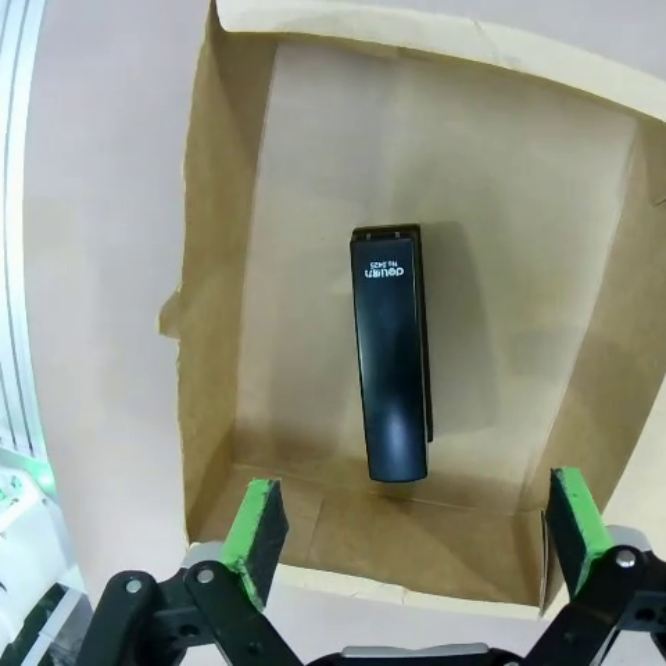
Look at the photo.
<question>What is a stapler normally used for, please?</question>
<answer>It is normally used for fastening sheets of paper together with staples.</answer>
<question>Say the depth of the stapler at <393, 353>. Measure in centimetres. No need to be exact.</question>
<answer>22</answer>
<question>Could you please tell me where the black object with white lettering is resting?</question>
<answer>It is lying inside the open cardboard box.</answer>
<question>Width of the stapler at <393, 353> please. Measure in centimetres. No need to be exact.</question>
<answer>3</answer>
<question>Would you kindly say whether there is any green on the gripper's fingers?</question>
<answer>Yes, there is.</answer>
